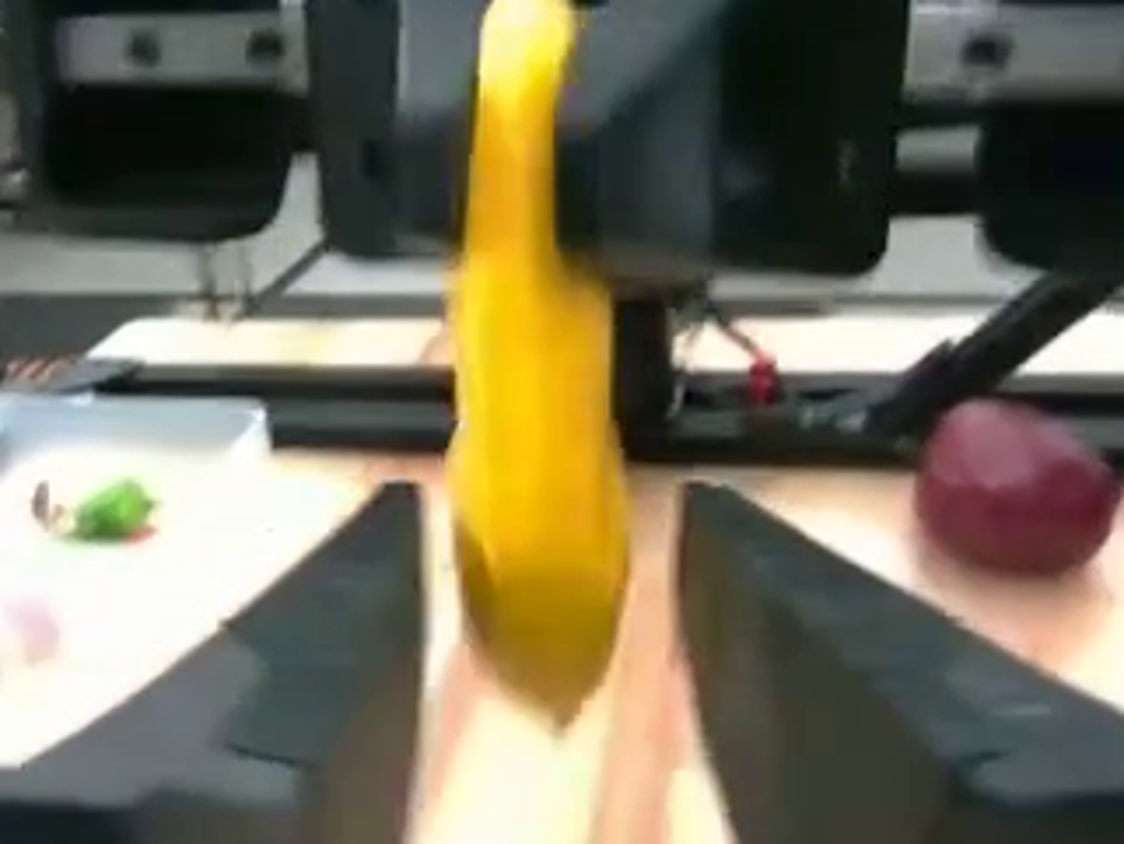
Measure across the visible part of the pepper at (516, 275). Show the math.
Real span: about 6.7 cm
Opposite edges: (489, 4), (562, 718)
Apparent span = sqrt((562 - 489)^2 + (718 - 4)^2) = 718 px
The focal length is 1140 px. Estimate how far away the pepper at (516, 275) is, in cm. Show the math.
Depth = focal length * real span / apparent span = 1140 * 6.7 / 718 = 10.6 cm
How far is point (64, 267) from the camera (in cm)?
382.4
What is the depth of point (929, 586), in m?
0.480
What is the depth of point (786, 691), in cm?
7.6
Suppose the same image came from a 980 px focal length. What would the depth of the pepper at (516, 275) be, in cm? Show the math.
Depth = focal length * real span / apparent span = 980 * 6.7 / 718 = 9.1 cm
